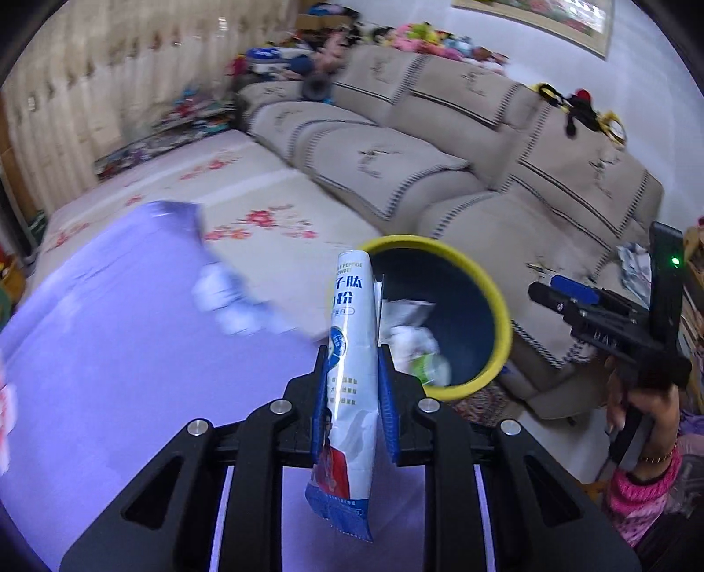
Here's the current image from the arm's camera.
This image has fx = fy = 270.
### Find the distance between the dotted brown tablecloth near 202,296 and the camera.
no dotted brown tablecloth in view

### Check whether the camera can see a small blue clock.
no

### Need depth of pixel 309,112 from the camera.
roughly 52.7 inches

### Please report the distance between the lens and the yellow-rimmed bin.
roughly 12.7 inches

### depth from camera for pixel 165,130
roughly 61.7 inches

